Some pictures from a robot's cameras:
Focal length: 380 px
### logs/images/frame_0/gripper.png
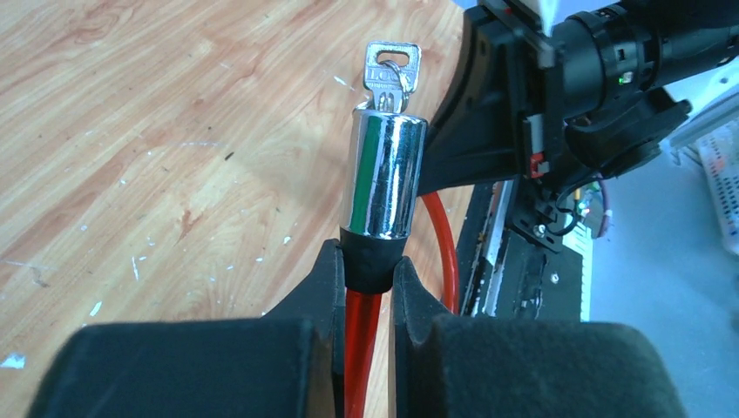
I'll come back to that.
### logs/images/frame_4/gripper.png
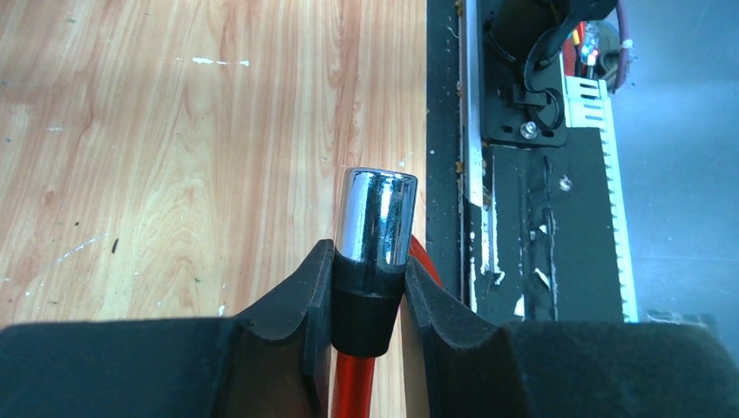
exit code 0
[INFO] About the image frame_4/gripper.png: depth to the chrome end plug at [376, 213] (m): 0.114
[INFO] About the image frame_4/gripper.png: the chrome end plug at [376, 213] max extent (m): 0.058
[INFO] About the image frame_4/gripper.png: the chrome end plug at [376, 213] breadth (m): 0.023
